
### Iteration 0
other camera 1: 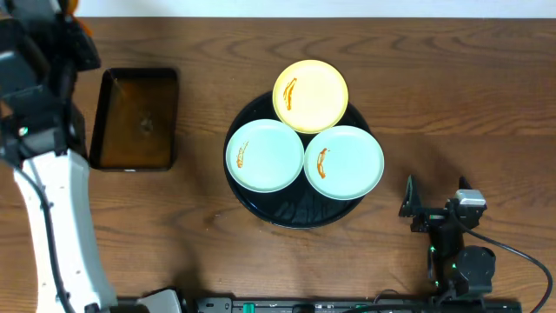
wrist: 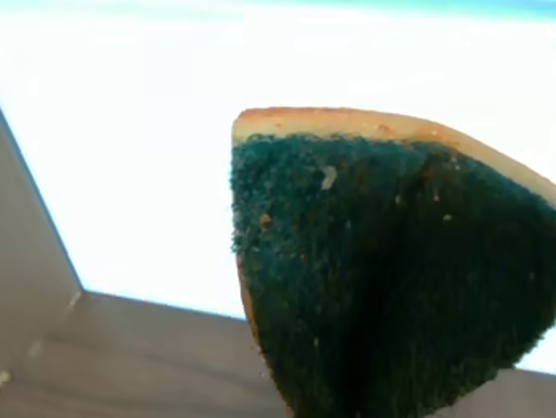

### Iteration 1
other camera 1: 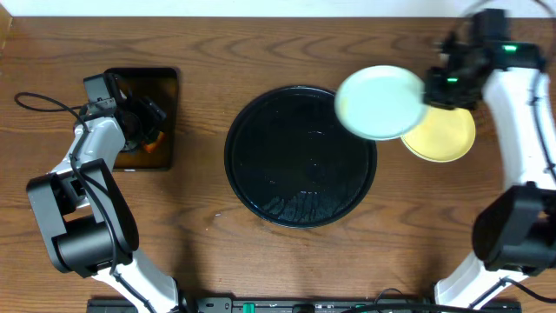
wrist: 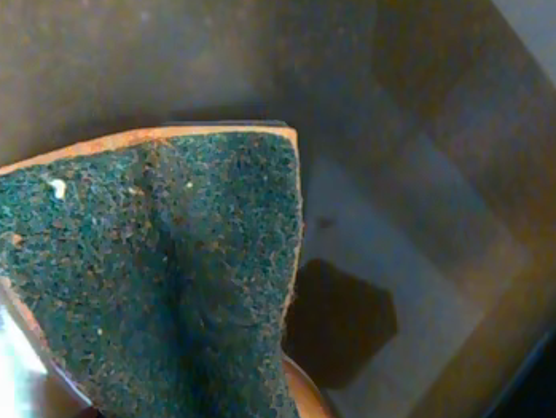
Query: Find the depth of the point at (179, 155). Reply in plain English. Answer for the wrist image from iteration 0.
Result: Estimated at 491 millimetres.
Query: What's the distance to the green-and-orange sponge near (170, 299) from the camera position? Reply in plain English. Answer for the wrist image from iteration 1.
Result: Roughly 87 millimetres.
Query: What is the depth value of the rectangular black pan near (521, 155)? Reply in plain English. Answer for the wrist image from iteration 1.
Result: Around 129 millimetres.
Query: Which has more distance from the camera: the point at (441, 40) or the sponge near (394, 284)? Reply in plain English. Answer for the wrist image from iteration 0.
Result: the point at (441, 40)
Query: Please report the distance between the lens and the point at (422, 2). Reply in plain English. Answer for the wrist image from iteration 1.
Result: The camera is 120 millimetres from the point at (422, 2).
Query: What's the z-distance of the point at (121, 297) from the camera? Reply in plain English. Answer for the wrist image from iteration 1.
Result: Depth: 84 millimetres.
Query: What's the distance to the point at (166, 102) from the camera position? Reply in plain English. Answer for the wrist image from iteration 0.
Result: Depth: 460 millimetres.
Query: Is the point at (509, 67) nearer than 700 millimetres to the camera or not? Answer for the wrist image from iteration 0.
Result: Yes.
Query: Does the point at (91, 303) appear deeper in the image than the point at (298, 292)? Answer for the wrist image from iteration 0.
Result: Yes.
